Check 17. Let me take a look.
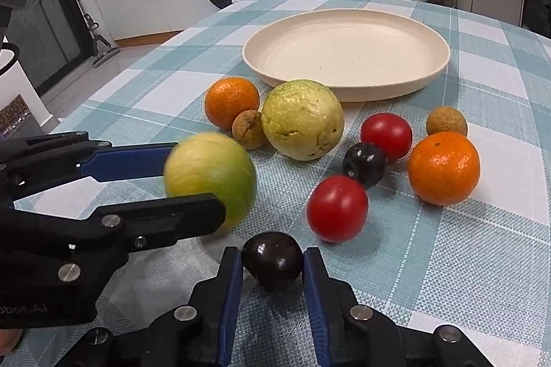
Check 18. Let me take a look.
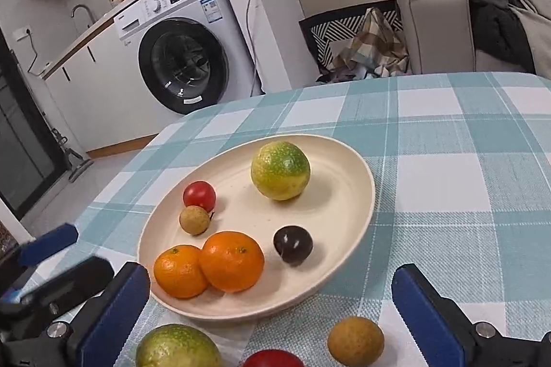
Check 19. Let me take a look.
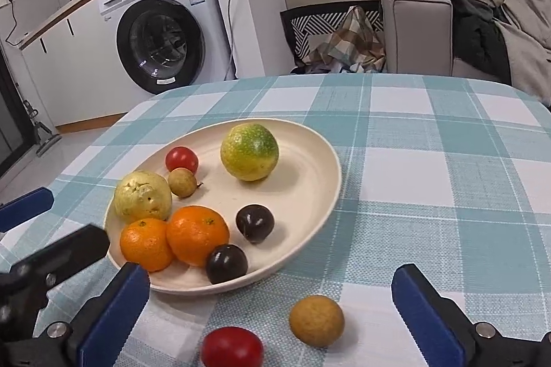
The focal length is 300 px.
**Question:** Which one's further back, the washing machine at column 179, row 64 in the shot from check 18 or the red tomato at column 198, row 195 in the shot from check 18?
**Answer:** The washing machine.

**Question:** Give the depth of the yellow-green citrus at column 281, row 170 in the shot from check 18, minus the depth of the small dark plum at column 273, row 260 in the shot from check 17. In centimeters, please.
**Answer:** 11.0 cm.

